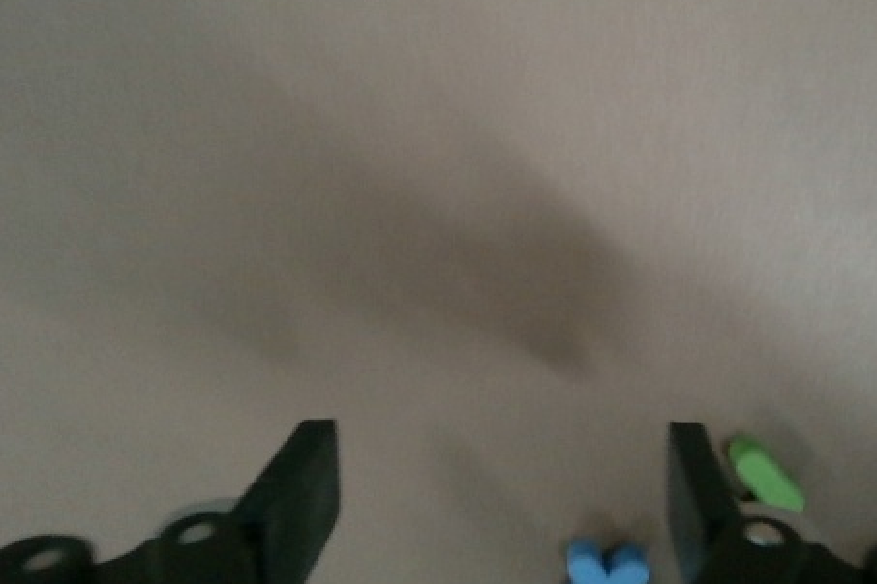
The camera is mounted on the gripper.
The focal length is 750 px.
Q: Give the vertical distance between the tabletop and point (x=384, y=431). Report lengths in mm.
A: Its height is 0 millimetres.
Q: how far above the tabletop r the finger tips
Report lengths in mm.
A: The tips are 37 millimetres up.
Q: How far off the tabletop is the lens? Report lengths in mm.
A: The camera is at 186 millimetres.
